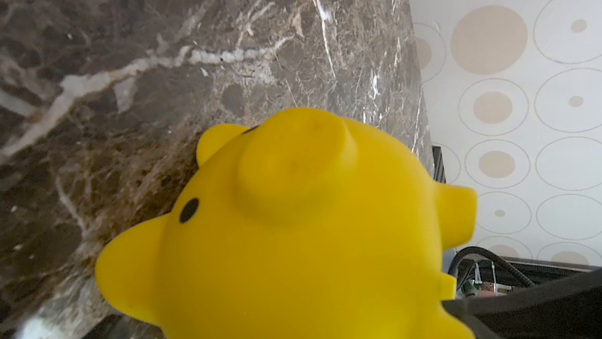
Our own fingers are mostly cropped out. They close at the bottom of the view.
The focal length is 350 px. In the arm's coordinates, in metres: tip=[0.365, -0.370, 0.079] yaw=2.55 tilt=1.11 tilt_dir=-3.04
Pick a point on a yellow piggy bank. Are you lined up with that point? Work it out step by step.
Yellow piggy bank: pixel (288, 280)
Spot straight below the gripper: (288, 332)
Offset right in the picture ≈ -0.016 m
Offset up in the picture ≈ 0.018 m
Picture right, in the arm's axes = (cos(yaw), sin(yaw)) = (cos(2.55), sin(2.55)) = (-0.830, 0.558)
Picture up, in the arm's axes = (-sin(yaw), cos(yaw)) = (-0.558, -0.830)
Move = offset right * picture right + offset up * picture up = -0.016 * (-0.830, 0.558) + 0.018 * (-0.558, -0.830) = (0.003, -0.024) m
Target = tip + move = (0.365, -0.370) + (0.003, -0.024) = (0.368, -0.394) m
Length of the move = sqrt(0.003^2 + (-0.024)^2) = 0.024 m
Lined up (within 0.02 m)? 0.024 >= 0.02, so no
